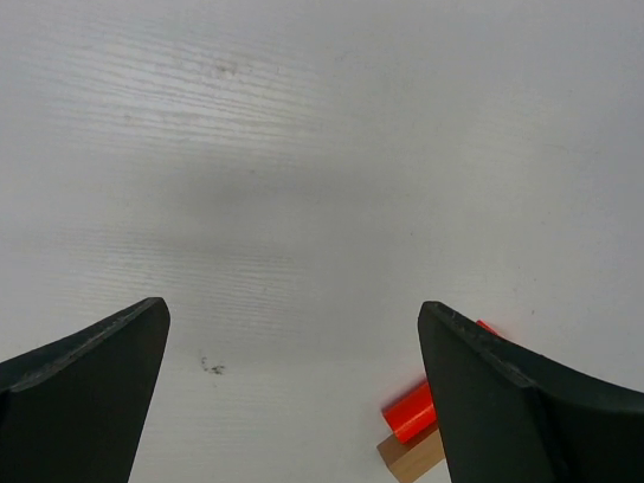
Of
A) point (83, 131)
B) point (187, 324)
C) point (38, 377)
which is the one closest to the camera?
point (38, 377)

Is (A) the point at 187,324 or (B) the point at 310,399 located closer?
(A) the point at 187,324

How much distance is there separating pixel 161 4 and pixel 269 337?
20.6 centimetres

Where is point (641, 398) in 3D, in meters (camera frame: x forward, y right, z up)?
(0.071, 0.049, -0.024)

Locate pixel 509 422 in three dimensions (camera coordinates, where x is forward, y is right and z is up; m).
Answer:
(0.084, 0.034, -0.033)

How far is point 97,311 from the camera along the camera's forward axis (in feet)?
0.898

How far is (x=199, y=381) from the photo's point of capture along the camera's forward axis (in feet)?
0.974

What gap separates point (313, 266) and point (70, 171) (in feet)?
0.502

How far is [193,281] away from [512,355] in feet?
0.729

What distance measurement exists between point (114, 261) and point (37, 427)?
0.680ft

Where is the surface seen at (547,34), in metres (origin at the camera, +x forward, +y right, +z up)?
(0.305, 0.146, 0.134)

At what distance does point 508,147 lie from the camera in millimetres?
314

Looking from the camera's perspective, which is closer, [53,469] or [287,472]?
[53,469]

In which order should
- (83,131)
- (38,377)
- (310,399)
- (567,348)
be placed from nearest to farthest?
(38,377) < (83,131) < (310,399) < (567,348)

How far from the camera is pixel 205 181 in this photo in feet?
0.899

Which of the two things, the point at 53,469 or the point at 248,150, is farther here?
the point at 248,150

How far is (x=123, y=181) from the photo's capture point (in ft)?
0.864

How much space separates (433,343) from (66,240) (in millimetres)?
223

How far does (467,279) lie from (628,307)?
0.146 meters

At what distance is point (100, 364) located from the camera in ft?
0.334

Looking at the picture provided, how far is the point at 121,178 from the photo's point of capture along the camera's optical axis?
26.3 centimetres

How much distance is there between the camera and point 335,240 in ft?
0.983

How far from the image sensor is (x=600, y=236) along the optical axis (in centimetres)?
34.6
